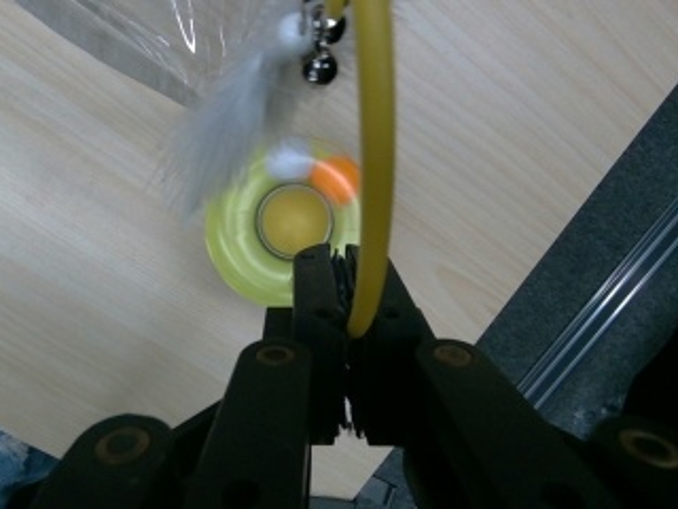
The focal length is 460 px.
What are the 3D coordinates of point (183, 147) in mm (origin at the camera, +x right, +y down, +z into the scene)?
(-93, -64, 268)

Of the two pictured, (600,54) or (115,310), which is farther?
(600,54)

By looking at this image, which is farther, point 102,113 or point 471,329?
point 471,329

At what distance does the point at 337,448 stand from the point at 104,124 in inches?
10.49

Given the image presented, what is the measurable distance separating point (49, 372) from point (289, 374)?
0.943 ft

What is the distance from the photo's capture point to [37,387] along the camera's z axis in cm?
28.4

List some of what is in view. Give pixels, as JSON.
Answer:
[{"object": "grey feather", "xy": [215, 128]}, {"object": "small bell", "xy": [320, 68]}, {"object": "thin yellow rod", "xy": [373, 160]}]

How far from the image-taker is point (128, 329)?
0.287 meters

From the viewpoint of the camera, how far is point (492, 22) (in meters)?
0.288

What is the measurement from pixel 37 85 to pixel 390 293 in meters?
0.260

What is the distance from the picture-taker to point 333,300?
0.089 metres

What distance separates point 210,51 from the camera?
0.846 ft

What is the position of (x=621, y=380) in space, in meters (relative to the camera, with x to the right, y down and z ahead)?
(0.678, 0.304, 1.168)

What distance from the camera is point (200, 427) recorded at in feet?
0.220

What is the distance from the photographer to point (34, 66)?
243 mm

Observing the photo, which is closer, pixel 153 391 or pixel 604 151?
pixel 153 391

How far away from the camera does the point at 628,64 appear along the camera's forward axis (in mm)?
310

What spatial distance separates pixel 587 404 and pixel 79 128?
1266 millimetres
